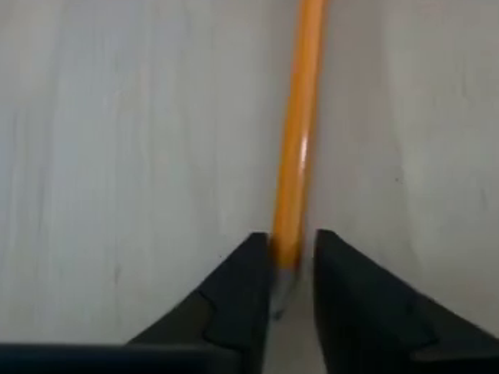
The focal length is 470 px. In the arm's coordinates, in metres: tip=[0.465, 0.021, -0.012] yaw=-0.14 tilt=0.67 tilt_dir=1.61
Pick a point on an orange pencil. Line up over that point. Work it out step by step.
Orange pencil: at (307, 58)
Spot straight below the gripper: (291, 257)
Offset right in the image ≈ 0.006 m
Offset up in the image ≈ 0.046 m
Image right, in the arm's axes = (cos(yaw), sin(yaw)) = (cos(-0.14), sin(-0.14)) = (0.990, -0.140)
Image up, in the arm's axes = (-sin(yaw), cos(yaw)) = (0.140, 0.990)
Move = offset right · image right + offset up · image up = 0.006 · (0.990, -0.140) + 0.046 · (0.140, 0.990) = (0.012, 0.045) m
Target = tip + move = (0.465, 0.021) + (0.012, 0.045) = (0.477, 0.066) m
Distance to move = √(0.012² + 0.045²) = 0.047 m
Lined up before the move (within 0.02 m)? 0.047 ≥ 0.02, so no
